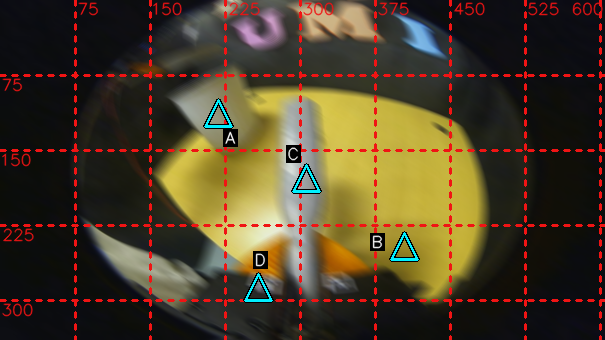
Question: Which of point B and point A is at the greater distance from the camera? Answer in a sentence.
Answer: It's point A.

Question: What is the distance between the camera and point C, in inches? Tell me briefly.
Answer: 4.1 inches or so.

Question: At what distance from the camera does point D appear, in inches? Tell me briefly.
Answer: Somewhere near 2.4 inches.

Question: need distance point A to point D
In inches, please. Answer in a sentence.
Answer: I get 12.7 inches.

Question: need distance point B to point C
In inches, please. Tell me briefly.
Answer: approx 8.1 inches

